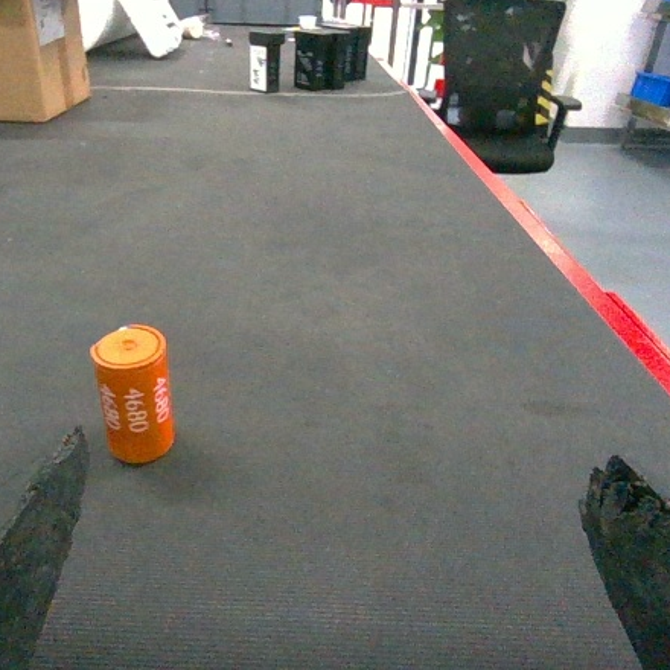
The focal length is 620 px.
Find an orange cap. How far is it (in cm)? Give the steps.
Location: (131, 396)
Edge pixels: (126, 326), (139, 463)
Size in pixels = sqrt((139 - 126)^2 + (463 - 326)^2) = 138 px
True size: about 8.9 cm
Distance = focal length * true size / size in pixels = 620 * 8.9 / 138 = 40.0 cm
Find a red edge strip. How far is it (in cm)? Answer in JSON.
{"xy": [617, 322], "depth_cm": 58.1}
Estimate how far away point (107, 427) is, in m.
0.391
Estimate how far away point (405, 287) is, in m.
0.633
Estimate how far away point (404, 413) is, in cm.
45.3
